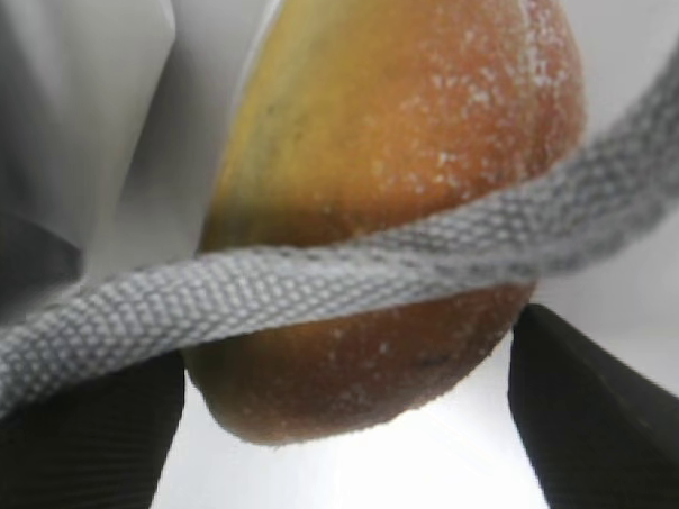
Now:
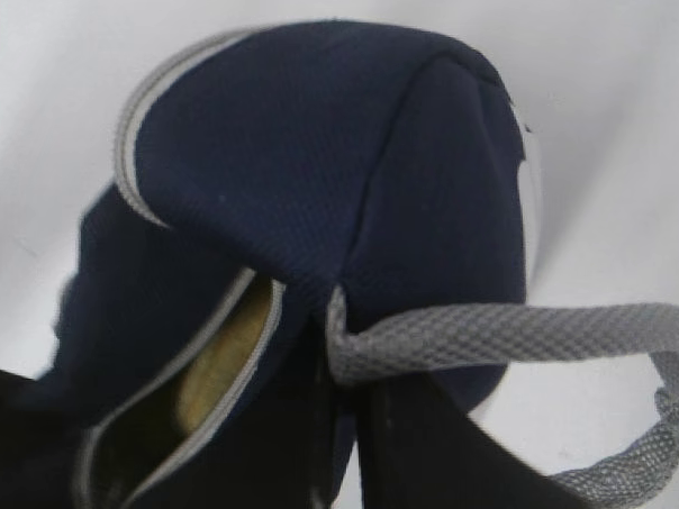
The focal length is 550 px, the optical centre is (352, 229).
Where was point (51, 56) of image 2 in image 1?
out of view
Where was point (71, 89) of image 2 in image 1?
out of view
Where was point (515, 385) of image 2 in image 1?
out of view
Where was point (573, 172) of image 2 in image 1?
out of view
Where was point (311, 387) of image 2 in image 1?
on the gripper
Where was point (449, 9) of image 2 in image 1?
out of view
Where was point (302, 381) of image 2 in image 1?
on the gripper
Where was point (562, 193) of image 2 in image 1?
out of view
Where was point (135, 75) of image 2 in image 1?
out of view
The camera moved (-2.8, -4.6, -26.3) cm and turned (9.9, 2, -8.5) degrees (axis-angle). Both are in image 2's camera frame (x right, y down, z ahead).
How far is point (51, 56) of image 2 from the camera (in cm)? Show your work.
Match in image 1: out of view, so can't triangulate
Estimated depth ≈ 53.9 cm
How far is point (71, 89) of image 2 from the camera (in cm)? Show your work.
Match in image 1: out of view, so can't triangulate
Estimated depth ≈ 52.6 cm
